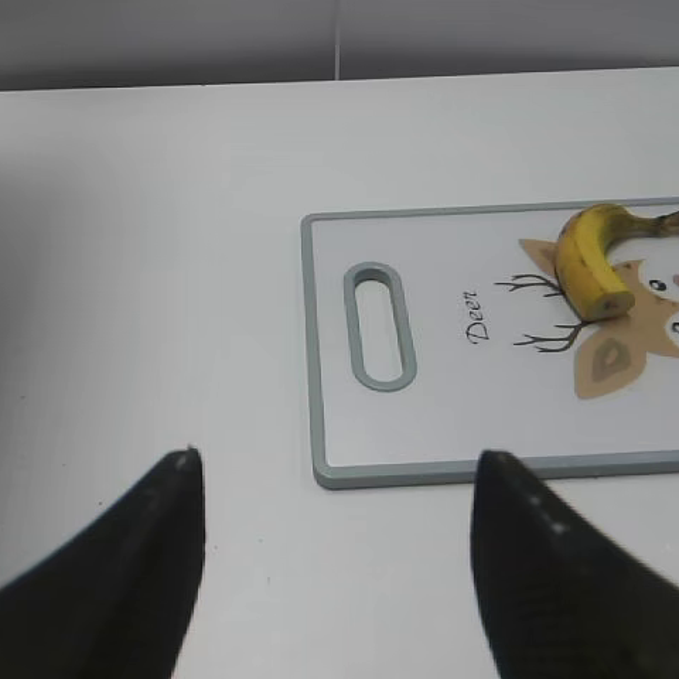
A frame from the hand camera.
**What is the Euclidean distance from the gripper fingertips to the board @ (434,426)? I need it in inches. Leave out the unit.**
11.5

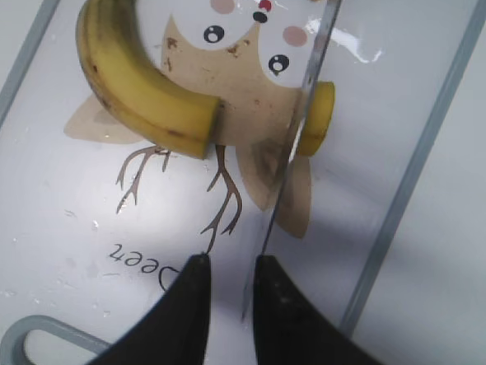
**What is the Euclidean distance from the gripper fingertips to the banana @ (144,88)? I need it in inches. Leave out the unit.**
4.4

